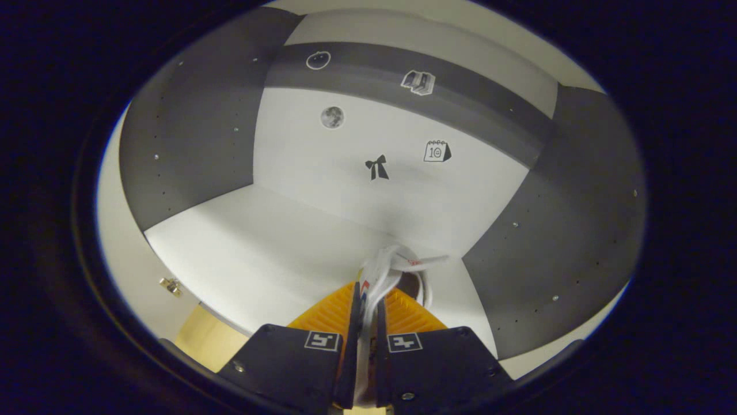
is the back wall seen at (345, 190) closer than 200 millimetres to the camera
no
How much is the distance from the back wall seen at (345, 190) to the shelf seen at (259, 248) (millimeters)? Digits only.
184
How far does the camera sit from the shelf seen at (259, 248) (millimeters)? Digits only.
210
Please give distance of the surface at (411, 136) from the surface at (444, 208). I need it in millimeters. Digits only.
148
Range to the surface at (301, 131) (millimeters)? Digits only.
275
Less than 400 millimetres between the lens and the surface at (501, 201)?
yes
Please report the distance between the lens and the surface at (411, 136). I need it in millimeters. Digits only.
250
